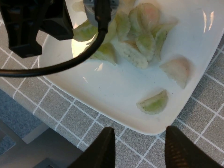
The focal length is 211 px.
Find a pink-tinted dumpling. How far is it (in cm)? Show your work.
Position in the image: (175, 70)
Edge pixels: (169, 60), (189, 78)
Apparent size = √((189 − 169)² + (78 − 60)²) = 27 px
True size ≈ 3.9 cm
Distance = focal length × true size / apparent size = 211 × 3.9 / 27 = 30.5 cm
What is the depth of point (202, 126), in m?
0.317
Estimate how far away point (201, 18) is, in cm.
31.0
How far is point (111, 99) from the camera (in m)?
0.339
